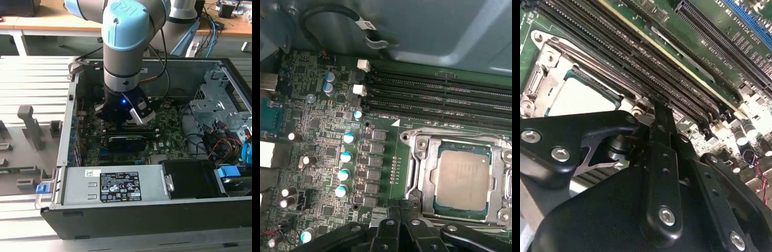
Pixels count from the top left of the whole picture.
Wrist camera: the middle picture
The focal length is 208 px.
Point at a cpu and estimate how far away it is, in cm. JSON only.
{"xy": [463, 178], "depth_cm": 16.0}
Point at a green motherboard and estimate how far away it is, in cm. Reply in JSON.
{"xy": [318, 131], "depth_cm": 17.2}
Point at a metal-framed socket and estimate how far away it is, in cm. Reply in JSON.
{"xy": [420, 173], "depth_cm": 16.3}
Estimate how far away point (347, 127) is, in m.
0.172
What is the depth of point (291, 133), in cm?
15.9
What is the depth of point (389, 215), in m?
0.127
